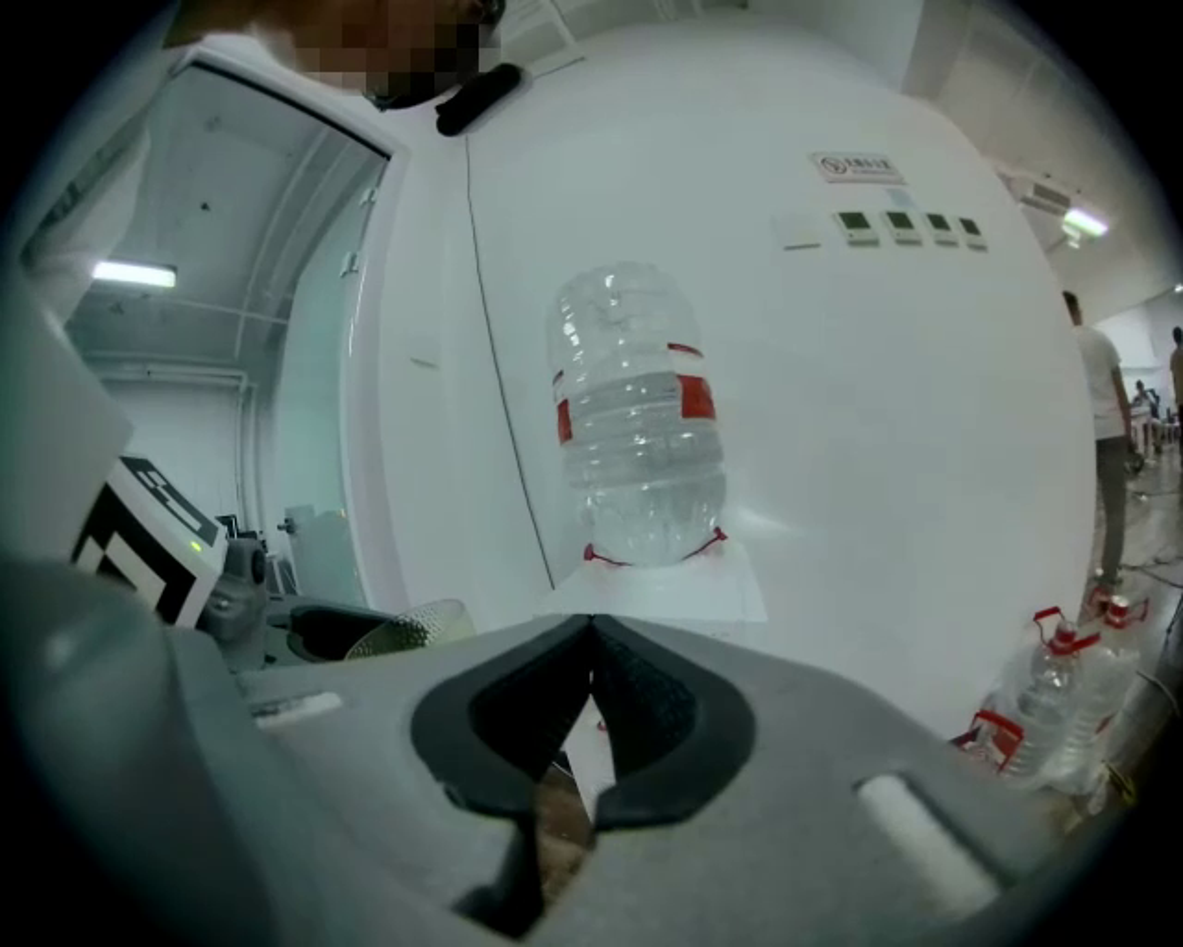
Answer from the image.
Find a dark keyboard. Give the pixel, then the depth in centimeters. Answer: dark keyboard not found
